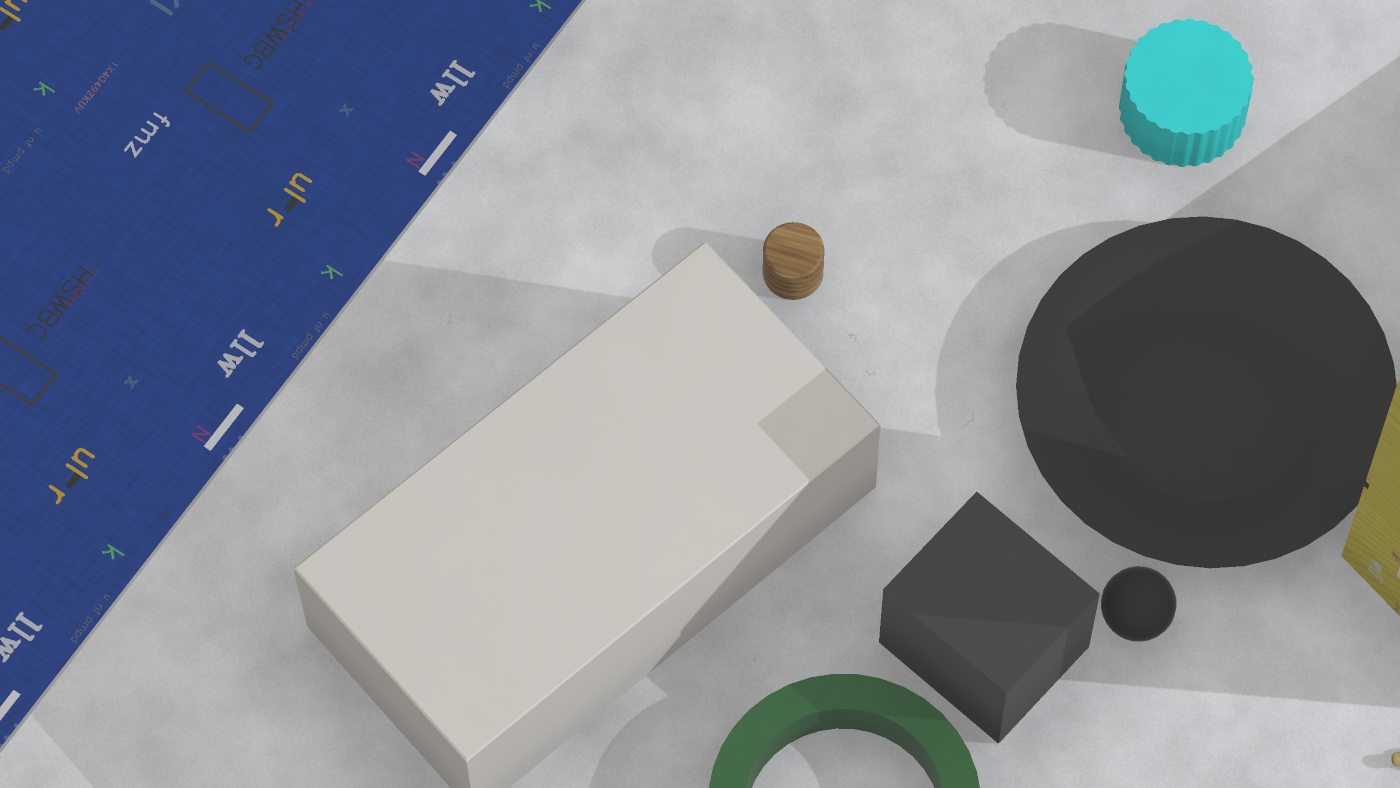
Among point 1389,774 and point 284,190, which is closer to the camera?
point 1389,774

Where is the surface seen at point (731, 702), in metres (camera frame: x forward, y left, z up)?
(1.897, -0.012, -0.120)

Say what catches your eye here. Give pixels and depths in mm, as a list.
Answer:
- ball (1138,603): 1881 mm
- cylinder (793,261): 1943 mm

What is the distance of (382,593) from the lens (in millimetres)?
1843

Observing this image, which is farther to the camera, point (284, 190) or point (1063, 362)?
point (284, 190)

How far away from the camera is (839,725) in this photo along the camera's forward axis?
6.196 ft

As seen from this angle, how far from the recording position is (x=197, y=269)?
280.7 cm

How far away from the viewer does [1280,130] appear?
1.99 m

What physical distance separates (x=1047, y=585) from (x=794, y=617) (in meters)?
0.11

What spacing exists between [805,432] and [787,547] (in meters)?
0.06

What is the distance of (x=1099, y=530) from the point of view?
1.91m

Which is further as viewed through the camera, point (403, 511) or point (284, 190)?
point (284, 190)

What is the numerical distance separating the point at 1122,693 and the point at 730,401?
192 mm

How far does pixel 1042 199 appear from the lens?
1979 millimetres

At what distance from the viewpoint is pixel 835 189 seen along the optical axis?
1.98 metres

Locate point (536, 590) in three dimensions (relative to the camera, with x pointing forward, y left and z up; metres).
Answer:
(1.843, 0.062, -0.075)

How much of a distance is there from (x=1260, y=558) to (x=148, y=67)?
3.708 ft

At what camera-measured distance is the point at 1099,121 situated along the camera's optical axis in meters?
1.99
